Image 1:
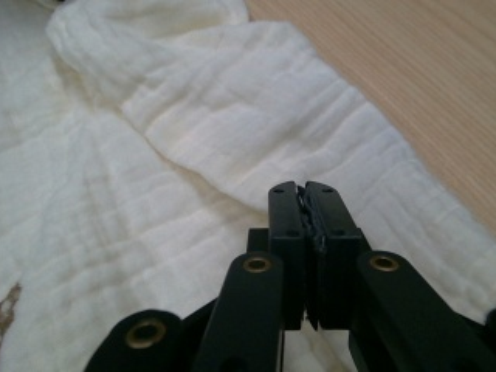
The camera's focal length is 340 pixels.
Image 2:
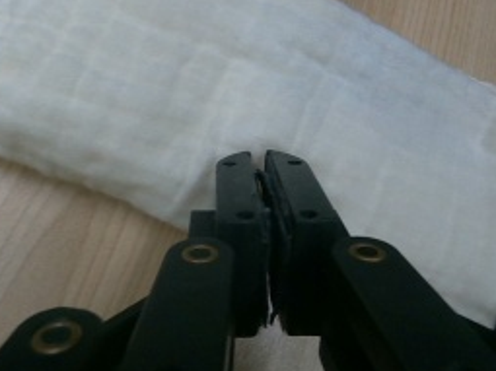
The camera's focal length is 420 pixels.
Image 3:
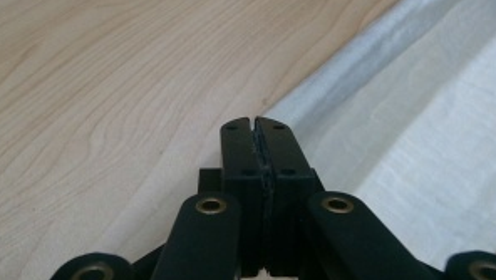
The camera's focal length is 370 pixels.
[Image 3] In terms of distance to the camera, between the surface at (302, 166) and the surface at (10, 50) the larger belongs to the surface at (10, 50).
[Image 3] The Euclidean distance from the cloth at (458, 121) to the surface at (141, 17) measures nineteen centimetres.
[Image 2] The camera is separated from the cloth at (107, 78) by nine centimetres.
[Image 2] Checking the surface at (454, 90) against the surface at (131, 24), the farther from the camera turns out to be the surface at (454, 90).
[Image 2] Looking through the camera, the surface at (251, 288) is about eight centimetres away.
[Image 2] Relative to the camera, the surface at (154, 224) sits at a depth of eleven centimetres.
